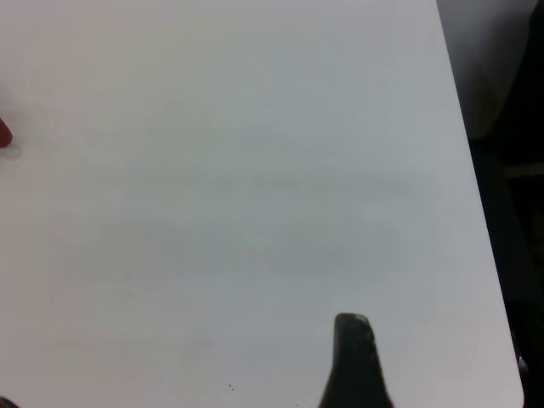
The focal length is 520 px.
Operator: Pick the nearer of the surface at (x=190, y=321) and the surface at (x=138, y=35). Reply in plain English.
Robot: Of the surface at (x=190, y=321) and the surface at (x=138, y=35), the camera is closer to the surface at (x=190, y=321).
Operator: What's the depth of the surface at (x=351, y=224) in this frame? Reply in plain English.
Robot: The z-distance from the camera to the surface at (x=351, y=224) is 530 mm.
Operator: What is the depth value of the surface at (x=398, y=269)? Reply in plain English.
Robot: The surface at (x=398, y=269) is at a depth of 507 mm.
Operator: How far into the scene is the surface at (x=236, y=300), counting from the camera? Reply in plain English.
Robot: Looking through the camera, the surface at (x=236, y=300) is about 488 mm away.
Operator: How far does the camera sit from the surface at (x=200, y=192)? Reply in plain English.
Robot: From the viewpoint of this photo, the surface at (x=200, y=192) is 544 mm away.
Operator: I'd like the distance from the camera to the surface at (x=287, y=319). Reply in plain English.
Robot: The camera is separated from the surface at (x=287, y=319) by 480 mm.
